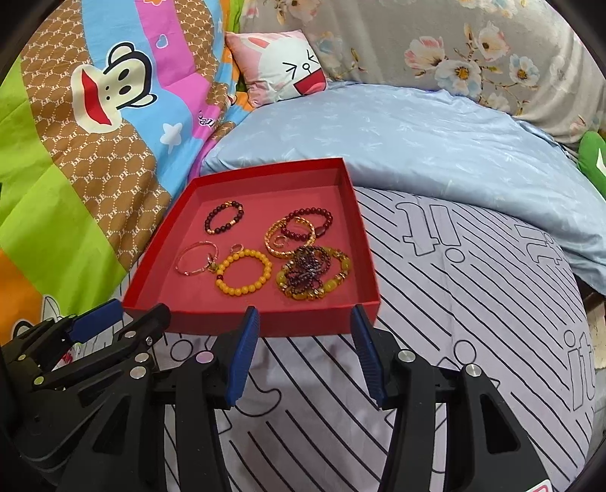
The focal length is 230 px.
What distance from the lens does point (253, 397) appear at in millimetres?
162

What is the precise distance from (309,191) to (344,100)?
51.0 centimetres

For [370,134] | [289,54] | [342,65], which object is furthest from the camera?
[342,65]

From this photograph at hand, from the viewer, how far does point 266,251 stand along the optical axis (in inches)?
10.67

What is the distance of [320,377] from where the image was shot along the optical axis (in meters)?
0.169

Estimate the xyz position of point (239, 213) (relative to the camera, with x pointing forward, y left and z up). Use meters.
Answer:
(0.321, 0.092, 0.058)

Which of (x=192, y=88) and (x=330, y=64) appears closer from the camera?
(x=192, y=88)

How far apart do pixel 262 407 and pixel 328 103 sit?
2.461 ft

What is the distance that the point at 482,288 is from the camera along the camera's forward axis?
0.649 feet

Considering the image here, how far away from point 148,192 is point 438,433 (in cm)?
47.5

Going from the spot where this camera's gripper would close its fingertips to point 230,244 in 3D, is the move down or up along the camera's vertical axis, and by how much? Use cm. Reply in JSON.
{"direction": "up", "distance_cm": 5.0}

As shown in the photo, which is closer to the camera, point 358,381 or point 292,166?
point 358,381

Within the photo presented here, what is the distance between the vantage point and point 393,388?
0.215 ft

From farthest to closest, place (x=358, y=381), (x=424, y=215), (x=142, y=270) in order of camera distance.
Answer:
(x=424, y=215) → (x=142, y=270) → (x=358, y=381)

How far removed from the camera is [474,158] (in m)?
0.333

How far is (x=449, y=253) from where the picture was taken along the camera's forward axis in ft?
0.775

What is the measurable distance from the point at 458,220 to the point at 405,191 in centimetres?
9.2

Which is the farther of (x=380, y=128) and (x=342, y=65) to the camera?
(x=342, y=65)

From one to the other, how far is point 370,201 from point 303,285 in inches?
6.49

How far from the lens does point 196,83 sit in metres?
0.391

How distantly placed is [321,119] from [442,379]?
0.566m

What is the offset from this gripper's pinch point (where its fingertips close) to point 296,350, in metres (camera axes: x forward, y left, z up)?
(0.059, 0.008, -0.045)

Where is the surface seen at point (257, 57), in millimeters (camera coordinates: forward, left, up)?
(582, 160, 678)

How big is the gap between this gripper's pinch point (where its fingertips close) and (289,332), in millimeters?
67

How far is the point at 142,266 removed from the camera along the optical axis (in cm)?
21.9

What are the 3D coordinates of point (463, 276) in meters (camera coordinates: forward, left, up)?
(0.212, -0.173, -0.023)

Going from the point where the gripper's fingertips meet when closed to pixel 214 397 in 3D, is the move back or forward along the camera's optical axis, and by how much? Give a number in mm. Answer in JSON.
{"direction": "back", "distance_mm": 67}
